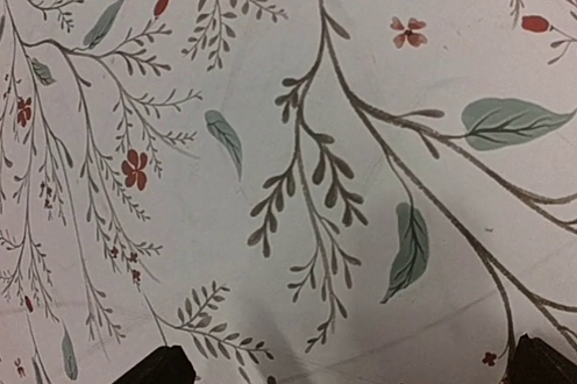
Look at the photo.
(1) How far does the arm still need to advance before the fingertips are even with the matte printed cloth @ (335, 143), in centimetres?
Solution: 4.1 cm
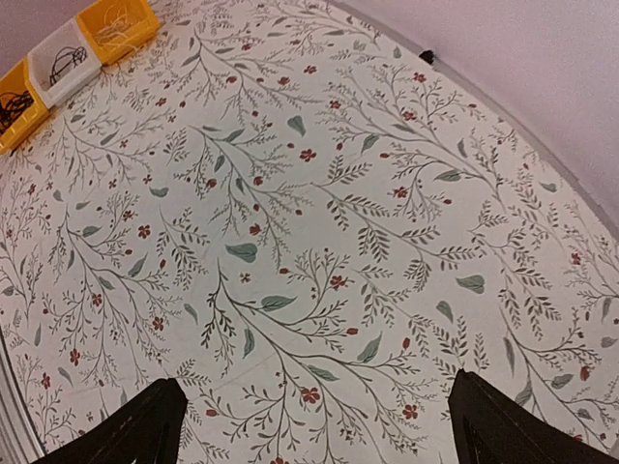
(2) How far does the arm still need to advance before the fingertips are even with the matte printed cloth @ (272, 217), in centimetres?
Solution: 24.2 cm
